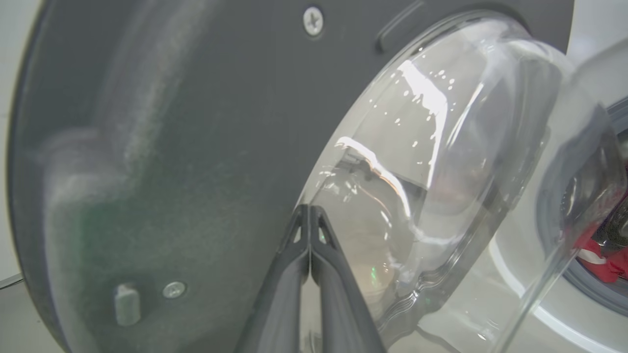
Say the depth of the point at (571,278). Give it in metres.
0.318 m.
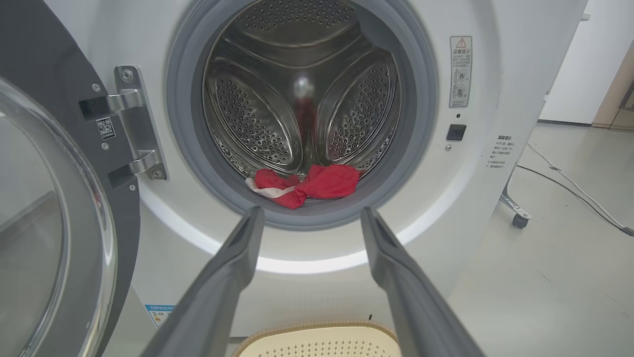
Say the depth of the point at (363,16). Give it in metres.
0.263 m.
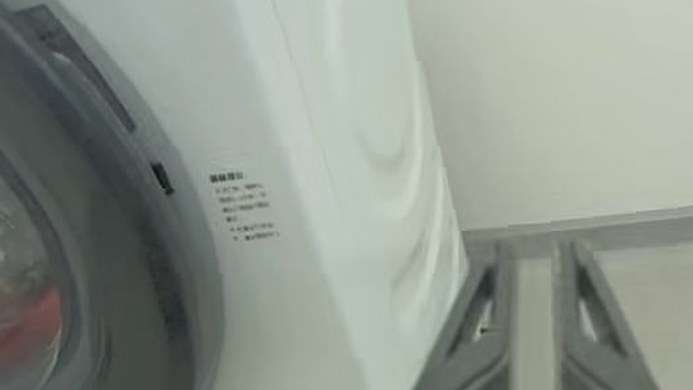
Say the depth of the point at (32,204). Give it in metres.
0.397 m.
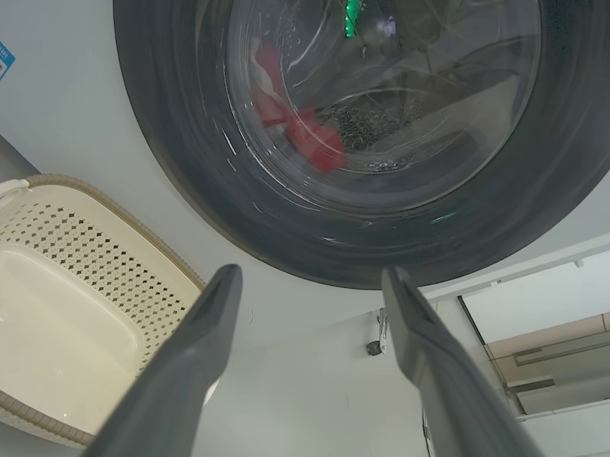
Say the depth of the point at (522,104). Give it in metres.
0.304 m.
